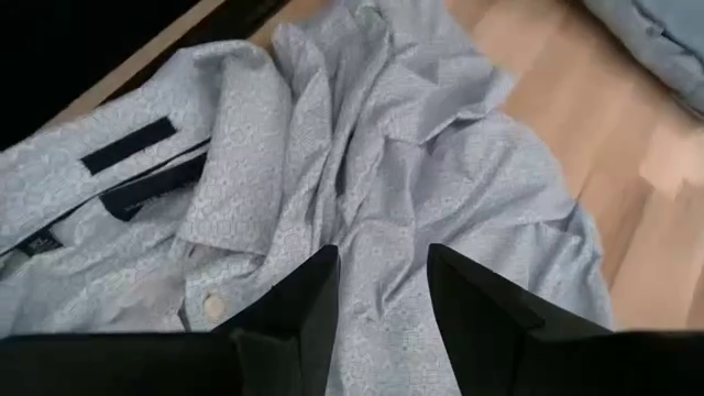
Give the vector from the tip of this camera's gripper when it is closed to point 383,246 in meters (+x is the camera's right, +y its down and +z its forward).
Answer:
(0.008, 0.010, 0.124)

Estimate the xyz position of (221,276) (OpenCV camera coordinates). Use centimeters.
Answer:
(-7.9, 4.4, 21.1)

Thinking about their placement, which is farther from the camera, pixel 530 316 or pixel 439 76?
pixel 439 76

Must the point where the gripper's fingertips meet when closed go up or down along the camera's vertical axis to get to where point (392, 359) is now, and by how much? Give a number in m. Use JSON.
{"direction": "down", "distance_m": 0.078}

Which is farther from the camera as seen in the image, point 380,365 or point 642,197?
point 642,197

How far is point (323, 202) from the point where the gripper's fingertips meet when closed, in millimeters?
125

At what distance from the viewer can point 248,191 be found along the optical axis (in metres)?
0.219

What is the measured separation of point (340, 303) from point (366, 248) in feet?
0.125

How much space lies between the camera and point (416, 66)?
276 mm

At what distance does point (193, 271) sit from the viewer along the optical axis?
0.683ft

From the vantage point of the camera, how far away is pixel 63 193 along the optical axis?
187mm

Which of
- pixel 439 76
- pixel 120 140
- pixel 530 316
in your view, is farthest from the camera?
pixel 439 76

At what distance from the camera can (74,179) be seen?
7.43 inches

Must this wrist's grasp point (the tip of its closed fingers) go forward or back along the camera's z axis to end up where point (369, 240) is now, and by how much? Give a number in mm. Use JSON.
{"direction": "forward", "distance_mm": 123}

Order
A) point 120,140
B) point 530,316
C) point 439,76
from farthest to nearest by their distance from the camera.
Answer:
point 439,76 > point 120,140 > point 530,316

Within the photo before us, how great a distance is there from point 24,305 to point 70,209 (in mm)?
52

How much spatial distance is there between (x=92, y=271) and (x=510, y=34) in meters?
0.363

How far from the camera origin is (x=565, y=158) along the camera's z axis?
0.979 ft

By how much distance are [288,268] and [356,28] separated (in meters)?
0.193

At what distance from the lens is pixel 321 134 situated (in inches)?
9.47

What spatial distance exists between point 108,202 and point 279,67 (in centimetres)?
13.9

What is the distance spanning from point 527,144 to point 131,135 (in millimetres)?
273

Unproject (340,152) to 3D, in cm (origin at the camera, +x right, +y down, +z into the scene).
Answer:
(-1.0, -3.3, 23.6)

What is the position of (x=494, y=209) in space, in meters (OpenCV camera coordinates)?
(0.102, 0.005, 0.261)

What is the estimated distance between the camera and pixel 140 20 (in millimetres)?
241

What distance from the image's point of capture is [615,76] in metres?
0.335

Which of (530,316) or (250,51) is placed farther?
(250,51)
